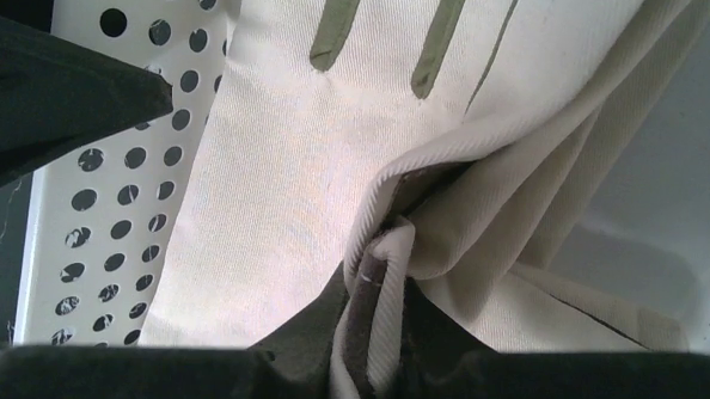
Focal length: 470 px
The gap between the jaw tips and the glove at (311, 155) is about 4 cm.
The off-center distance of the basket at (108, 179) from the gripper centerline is 9 cm to the left.
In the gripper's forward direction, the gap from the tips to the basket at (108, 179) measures 3 cm.
